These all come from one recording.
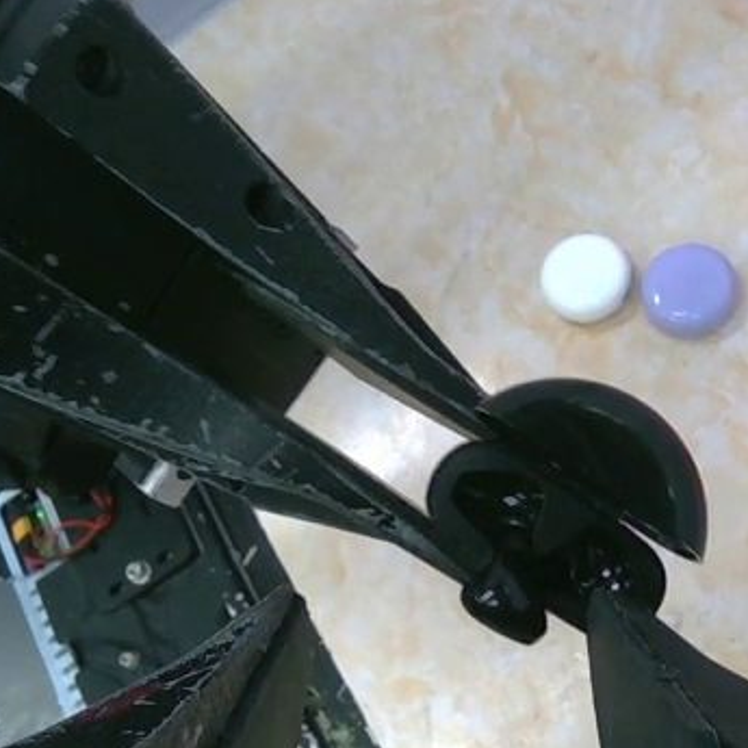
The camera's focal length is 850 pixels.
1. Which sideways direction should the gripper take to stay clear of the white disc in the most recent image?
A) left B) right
A)
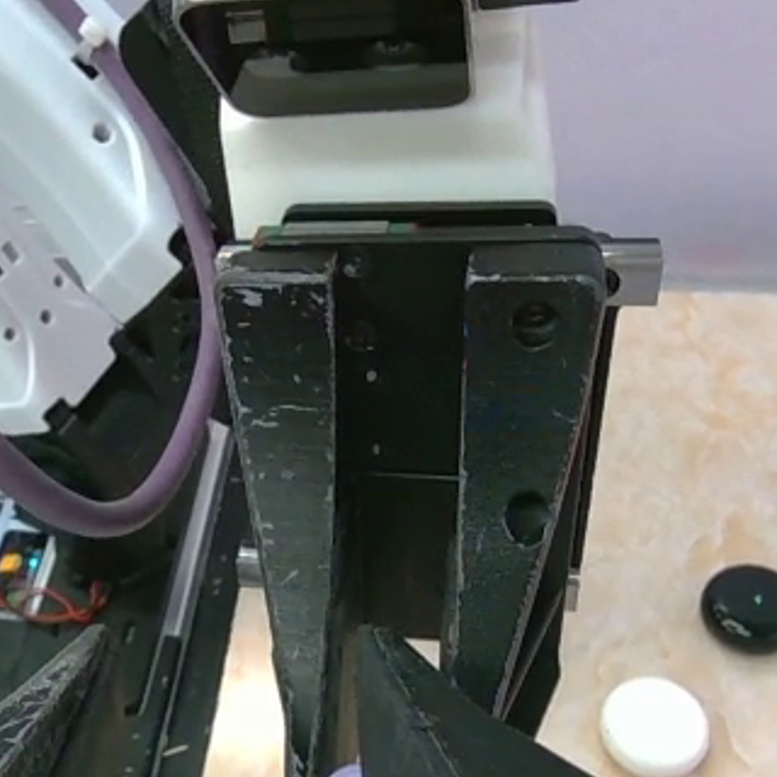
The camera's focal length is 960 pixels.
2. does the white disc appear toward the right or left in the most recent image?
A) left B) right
B)
